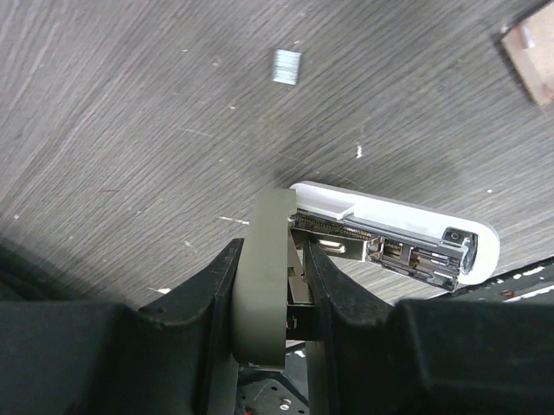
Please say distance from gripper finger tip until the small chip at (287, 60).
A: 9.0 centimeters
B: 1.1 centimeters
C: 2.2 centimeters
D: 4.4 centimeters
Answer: A
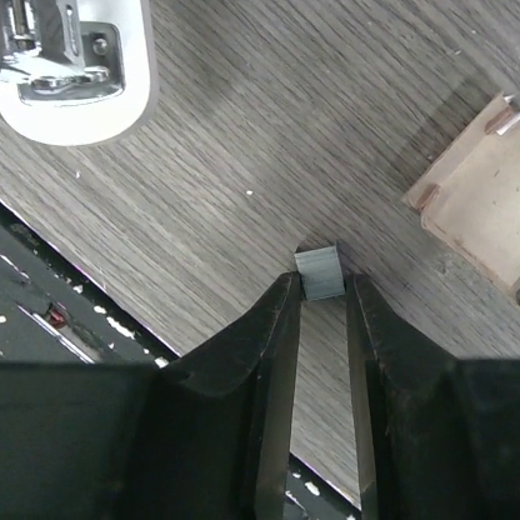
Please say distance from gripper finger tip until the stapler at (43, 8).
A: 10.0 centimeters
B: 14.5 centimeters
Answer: A
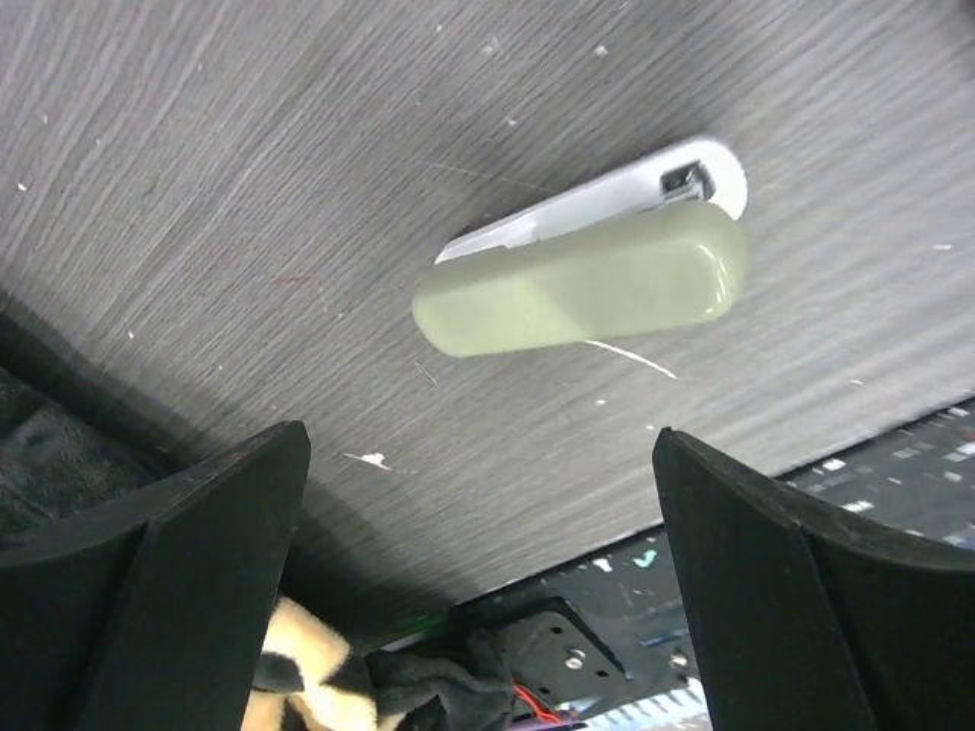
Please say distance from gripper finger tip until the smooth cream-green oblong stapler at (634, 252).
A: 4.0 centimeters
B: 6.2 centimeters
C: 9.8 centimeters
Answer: B
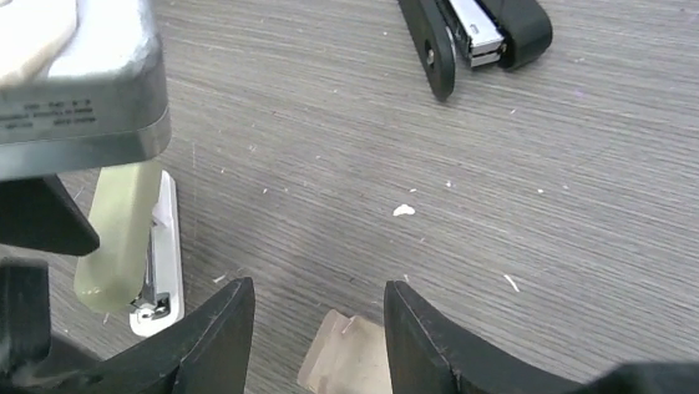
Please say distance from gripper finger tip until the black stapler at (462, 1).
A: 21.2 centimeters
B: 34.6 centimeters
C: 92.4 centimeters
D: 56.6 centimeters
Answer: A
